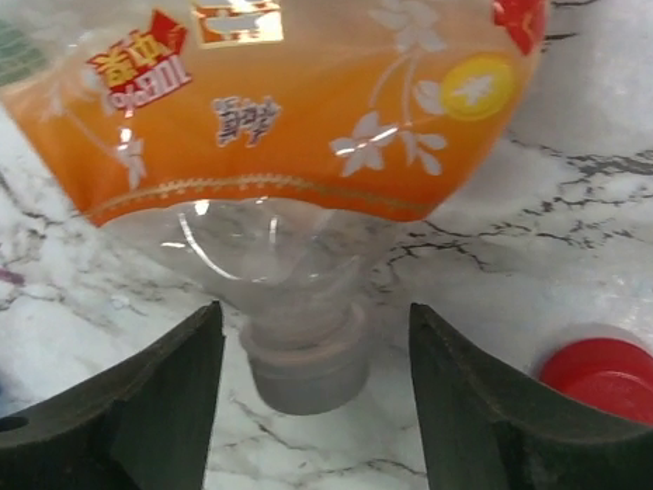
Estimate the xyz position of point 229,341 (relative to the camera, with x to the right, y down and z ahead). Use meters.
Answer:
(-0.031, 0.031, 0.178)

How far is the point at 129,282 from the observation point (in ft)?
0.60

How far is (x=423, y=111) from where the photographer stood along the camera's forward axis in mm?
96

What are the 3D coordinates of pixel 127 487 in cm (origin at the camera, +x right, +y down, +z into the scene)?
(-3.1, 3.8, 8.5)

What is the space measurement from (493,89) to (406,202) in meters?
0.03

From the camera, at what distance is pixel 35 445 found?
6.3 cm

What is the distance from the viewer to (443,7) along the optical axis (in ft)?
0.30

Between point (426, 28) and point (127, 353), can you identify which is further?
point (127, 353)

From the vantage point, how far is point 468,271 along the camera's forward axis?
14.5cm

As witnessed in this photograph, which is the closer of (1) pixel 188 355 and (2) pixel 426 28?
(2) pixel 426 28

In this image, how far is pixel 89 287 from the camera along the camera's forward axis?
19.1 cm

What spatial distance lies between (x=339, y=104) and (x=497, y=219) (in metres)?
0.06

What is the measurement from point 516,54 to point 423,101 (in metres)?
0.02

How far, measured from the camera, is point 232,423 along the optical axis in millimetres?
188

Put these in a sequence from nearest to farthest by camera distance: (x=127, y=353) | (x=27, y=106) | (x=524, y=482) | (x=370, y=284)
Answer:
(x=524, y=482), (x=27, y=106), (x=370, y=284), (x=127, y=353)

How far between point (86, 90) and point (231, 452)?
0.13 meters

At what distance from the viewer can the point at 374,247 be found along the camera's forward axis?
0.431 ft

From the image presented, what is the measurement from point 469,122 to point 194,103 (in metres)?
0.05

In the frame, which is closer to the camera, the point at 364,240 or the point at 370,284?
the point at 364,240

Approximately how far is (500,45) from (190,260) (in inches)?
2.93

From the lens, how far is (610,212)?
0.13 metres

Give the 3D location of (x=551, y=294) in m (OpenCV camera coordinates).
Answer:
(0.058, 0.013, 0.140)

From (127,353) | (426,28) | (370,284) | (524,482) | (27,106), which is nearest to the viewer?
(524,482)
